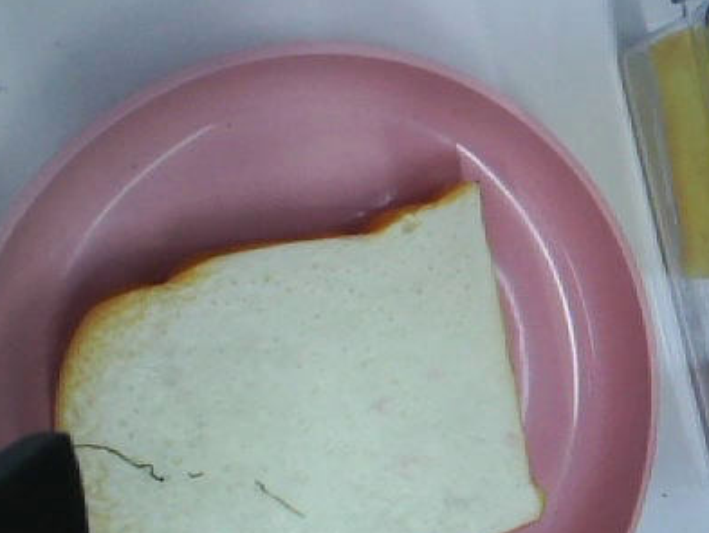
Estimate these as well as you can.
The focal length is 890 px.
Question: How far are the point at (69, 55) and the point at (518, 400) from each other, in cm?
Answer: 16.6

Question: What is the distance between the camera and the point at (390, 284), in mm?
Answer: 259

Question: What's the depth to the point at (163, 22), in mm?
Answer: 260

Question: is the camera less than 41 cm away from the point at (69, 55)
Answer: yes

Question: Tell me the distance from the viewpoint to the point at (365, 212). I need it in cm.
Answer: 27.7

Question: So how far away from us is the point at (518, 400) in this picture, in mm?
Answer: 280

